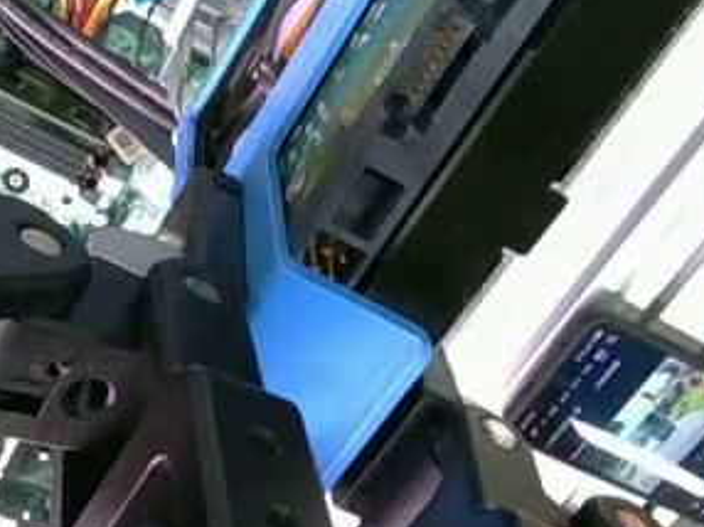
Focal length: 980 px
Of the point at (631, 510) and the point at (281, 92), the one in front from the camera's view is the point at (631, 510).
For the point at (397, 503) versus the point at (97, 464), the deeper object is the point at (397, 503).
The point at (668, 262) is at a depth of 48.1 cm.
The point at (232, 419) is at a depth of 9.0 cm.
